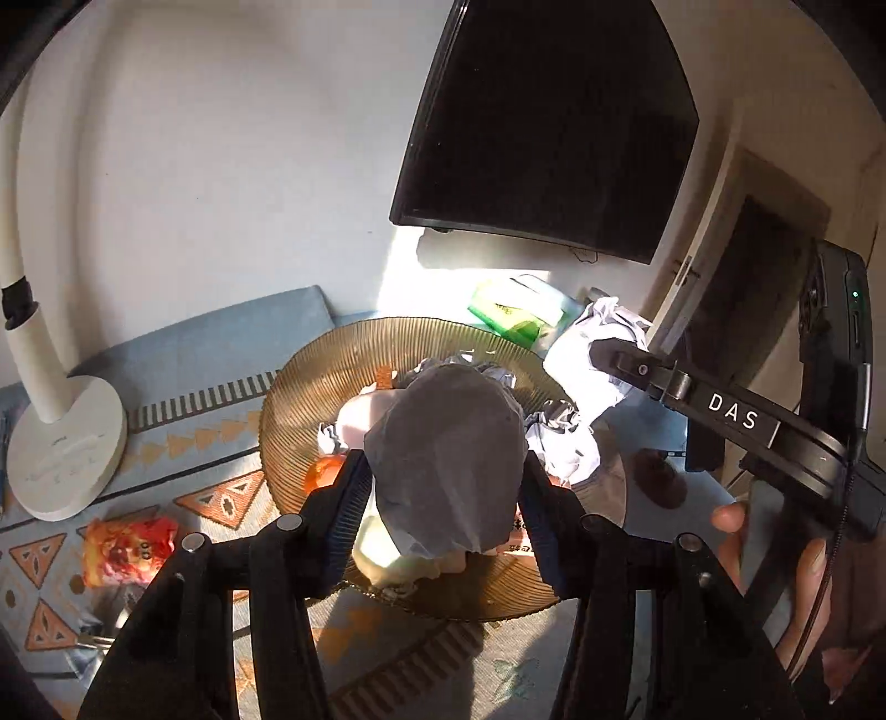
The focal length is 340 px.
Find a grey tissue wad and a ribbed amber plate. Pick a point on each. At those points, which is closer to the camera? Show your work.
Grey tissue wad: pixel (447, 453), depth: about 9.6 cm
Ribbed amber plate: pixel (395, 343), depth: about 32.3 cm
Comparison: 9.6 < 32.3
Closer: grey tissue wad
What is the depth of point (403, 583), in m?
0.15
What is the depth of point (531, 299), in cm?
49.1
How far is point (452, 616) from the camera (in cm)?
13.2
